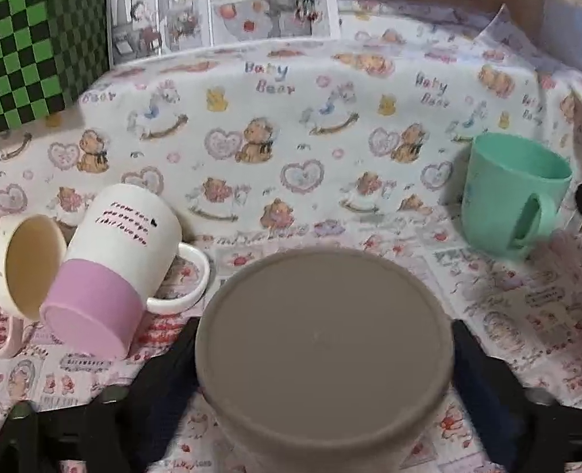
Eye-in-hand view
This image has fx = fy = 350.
Which is closer: the spot at pixel <293, 430>, the spot at pixel <385, 292>?
Answer:
spot at pixel <293, 430>
Now find how far the grey cup seen at <326, 379> is from the printed cloth seen at <498, 304>. (Unit: metres) A rough figure will do. Just the number.
Answer:
0.21
How much distance lies between the spot at pixel <231, 207> and the spot at pixel <469, 6>, point to point? (Unit: metres) A rough figure will do. Just the number.
Answer:
0.38
What's the depth of the grey cup seen at <326, 379> in this frame? (Unit: metres) A rough figure will do. Just the number.
Answer:
0.08
